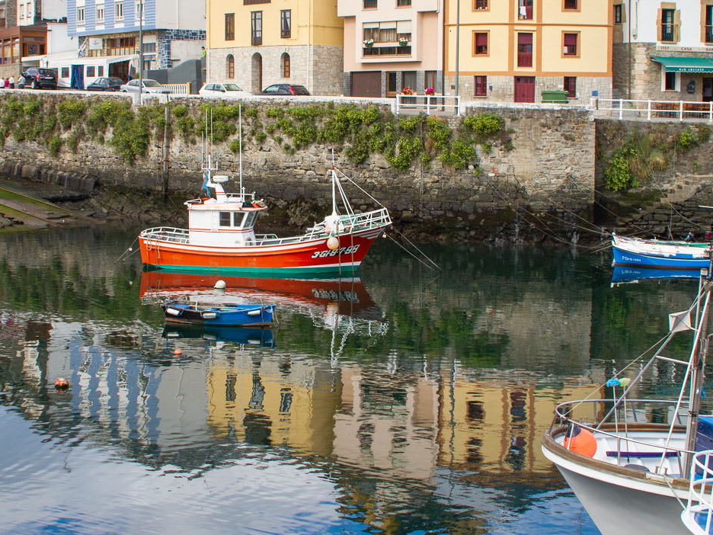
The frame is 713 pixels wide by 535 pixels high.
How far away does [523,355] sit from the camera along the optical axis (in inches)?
1076

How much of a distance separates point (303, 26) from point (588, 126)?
59.3ft

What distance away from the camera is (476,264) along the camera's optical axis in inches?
1589

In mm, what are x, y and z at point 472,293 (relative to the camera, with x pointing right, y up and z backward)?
(3853, -832, -35419)

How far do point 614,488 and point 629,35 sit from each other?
40496 millimetres

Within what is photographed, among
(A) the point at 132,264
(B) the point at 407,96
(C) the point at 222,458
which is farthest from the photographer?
(B) the point at 407,96

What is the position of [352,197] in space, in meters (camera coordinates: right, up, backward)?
(-0.20, 3.07, -46.11)

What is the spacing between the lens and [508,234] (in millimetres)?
44748

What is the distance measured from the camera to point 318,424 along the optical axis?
21504 millimetres

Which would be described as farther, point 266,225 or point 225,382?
point 266,225

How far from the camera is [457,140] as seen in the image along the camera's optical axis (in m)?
45.4

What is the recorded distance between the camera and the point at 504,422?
854 inches

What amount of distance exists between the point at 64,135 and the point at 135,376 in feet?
103

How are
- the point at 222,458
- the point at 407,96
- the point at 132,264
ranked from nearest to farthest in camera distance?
1. the point at 222,458
2. the point at 132,264
3. the point at 407,96

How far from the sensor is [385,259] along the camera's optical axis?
41926 mm

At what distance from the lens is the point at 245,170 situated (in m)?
48.3

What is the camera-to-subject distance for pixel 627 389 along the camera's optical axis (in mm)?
16482

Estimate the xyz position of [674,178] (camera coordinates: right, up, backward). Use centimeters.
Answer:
(1323, 373, -4449)

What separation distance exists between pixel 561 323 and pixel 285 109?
68.5 feet

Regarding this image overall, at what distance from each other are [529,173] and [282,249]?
42.0 ft

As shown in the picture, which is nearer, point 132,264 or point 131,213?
point 132,264

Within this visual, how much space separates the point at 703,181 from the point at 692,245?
14.7 feet

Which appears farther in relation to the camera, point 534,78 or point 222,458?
point 534,78
